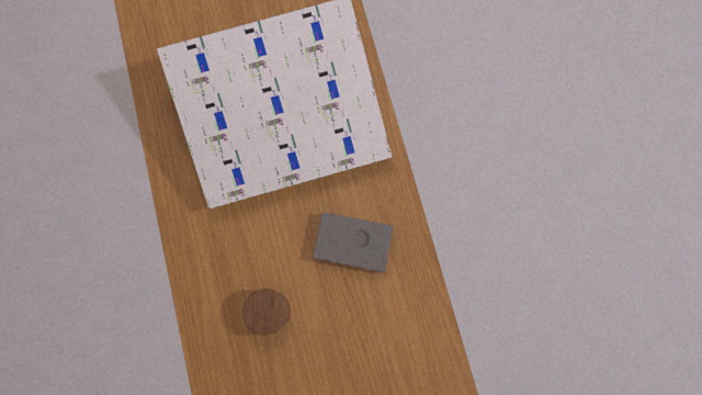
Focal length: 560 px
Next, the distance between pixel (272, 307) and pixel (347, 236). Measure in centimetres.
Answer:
8.8 cm
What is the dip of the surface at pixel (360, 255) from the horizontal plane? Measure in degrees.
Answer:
0°
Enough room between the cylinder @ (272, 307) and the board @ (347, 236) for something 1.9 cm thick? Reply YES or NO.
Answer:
YES
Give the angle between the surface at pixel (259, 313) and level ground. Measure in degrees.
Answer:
0°
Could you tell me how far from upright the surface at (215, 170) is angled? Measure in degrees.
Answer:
69°
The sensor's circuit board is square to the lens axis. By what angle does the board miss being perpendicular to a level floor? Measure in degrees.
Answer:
79°
